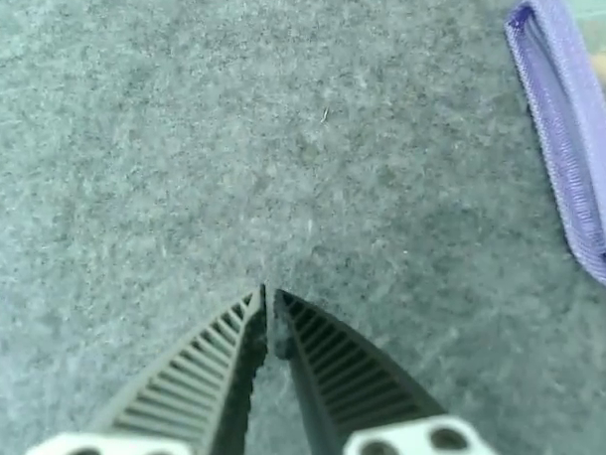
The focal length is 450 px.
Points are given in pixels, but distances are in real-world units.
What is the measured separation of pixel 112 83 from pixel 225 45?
4.8 cm

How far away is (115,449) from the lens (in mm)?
70

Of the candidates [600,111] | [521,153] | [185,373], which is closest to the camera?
[185,373]

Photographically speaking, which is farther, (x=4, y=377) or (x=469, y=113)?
(x=469, y=113)

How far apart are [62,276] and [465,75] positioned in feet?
0.565

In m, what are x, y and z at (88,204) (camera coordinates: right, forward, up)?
(-0.079, 0.166, 0.009)

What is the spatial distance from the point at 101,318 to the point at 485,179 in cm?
14.7

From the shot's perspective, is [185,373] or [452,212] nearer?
[185,373]

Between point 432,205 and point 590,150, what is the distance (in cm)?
5.2

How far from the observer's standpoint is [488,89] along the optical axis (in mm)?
182

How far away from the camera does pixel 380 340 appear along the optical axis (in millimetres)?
153

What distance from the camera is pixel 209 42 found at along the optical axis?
18.8cm

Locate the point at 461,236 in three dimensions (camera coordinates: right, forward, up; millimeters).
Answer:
(58, 164, -3)

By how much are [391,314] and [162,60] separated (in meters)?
0.136

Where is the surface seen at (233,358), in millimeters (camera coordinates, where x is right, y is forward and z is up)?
(-15, 99, -29)

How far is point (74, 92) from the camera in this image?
180 millimetres

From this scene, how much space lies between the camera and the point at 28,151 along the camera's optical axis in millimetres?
173

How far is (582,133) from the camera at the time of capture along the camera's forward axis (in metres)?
0.147

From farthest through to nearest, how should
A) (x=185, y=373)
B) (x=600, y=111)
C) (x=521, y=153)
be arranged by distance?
(x=521, y=153) → (x=600, y=111) → (x=185, y=373)

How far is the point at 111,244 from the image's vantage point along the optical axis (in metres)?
0.162

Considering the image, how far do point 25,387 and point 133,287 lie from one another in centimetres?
4.6

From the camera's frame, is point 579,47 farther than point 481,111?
No

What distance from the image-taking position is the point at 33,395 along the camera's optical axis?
147 millimetres
